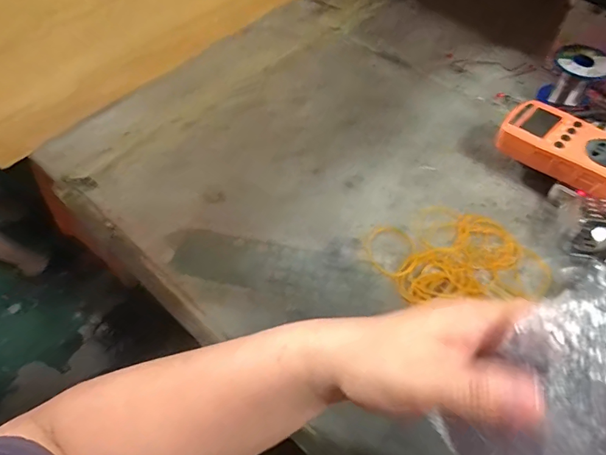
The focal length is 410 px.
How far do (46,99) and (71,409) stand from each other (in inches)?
15.03

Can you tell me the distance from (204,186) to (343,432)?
0.294 metres

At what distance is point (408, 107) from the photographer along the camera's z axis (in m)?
0.503

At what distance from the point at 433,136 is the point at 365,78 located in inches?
5.18

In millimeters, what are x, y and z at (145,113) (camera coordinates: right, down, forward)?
(-202, -148, 536)

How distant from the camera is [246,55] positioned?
57.8cm

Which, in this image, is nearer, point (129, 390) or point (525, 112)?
point (129, 390)

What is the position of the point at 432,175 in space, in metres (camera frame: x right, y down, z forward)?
(0.148, -0.059, 0.451)

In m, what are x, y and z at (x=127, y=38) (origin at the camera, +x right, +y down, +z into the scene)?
(-0.226, -0.247, 0.533)

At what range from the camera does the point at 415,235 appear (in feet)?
1.354

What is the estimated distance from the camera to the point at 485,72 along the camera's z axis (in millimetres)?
536

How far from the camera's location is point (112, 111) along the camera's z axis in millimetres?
552

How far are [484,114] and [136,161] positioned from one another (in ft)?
1.430

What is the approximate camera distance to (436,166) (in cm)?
45.7

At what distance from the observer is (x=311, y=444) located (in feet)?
1.060

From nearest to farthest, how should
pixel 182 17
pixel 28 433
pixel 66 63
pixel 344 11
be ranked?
1. pixel 28 433
2. pixel 66 63
3. pixel 182 17
4. pixel 344 11

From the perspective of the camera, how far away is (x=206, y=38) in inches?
24.16

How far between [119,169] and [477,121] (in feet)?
1.435

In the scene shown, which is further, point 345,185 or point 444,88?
point 444,88

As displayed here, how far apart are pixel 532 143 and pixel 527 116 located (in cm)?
3.6

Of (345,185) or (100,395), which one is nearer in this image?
(100,395)

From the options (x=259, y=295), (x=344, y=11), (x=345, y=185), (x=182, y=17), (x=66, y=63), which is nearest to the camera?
(x=259, y=295)

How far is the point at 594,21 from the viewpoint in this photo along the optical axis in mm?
463
